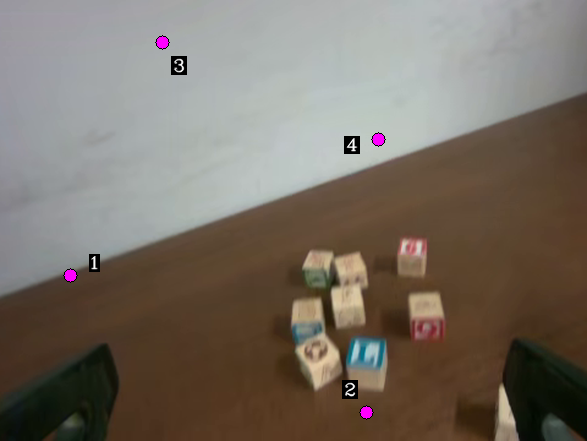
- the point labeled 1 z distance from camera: 588 mm
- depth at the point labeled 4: 665 mm
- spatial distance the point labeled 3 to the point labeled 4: 359 mm
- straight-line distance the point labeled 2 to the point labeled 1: 470 mm
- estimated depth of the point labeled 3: 496 mm
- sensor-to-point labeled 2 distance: 330 mm
